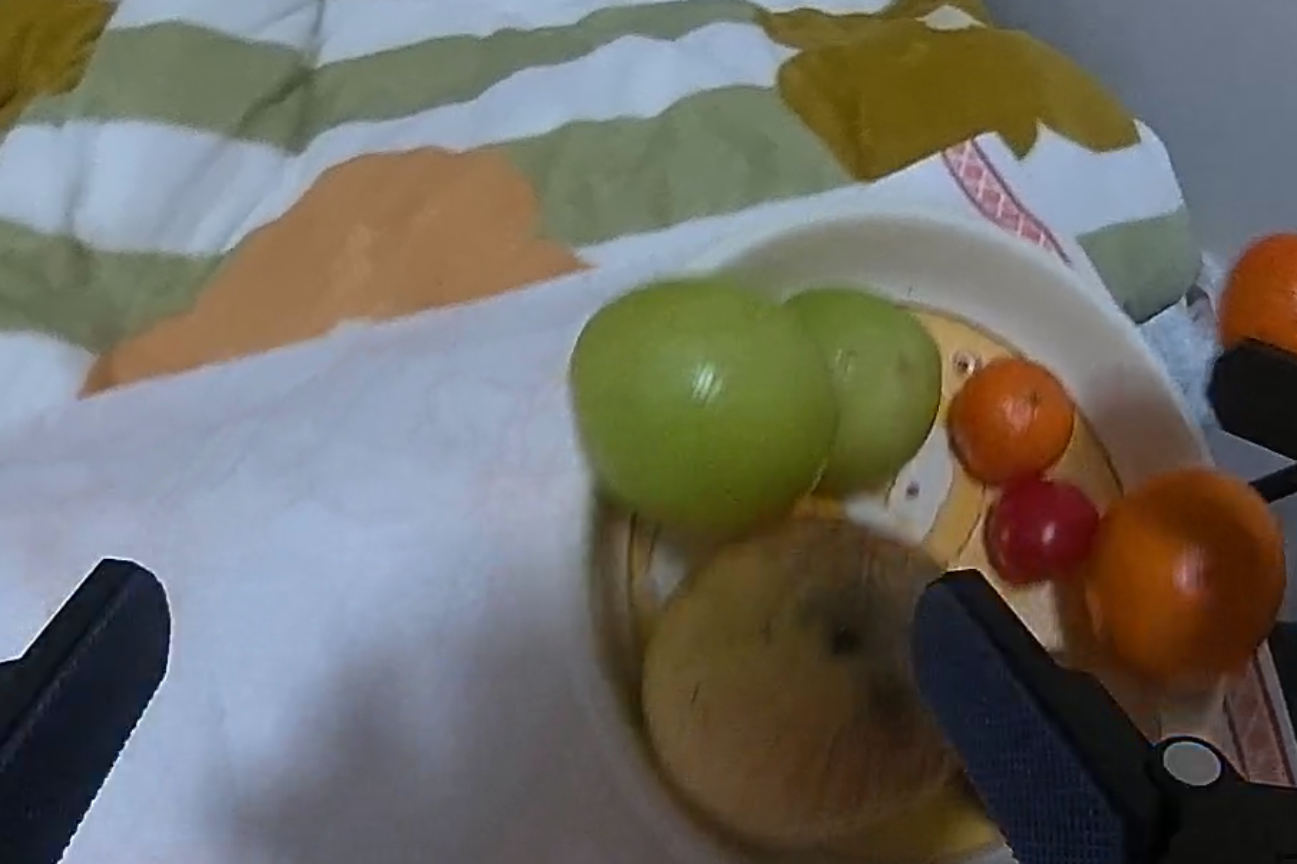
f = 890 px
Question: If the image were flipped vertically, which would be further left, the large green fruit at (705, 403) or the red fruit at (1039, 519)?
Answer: The large green fruit

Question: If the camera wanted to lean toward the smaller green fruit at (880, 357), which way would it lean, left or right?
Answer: Right

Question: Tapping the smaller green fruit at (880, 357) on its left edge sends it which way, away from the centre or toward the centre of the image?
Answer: Away from the centre

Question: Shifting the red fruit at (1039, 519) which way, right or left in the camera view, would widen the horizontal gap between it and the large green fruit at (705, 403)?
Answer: Right

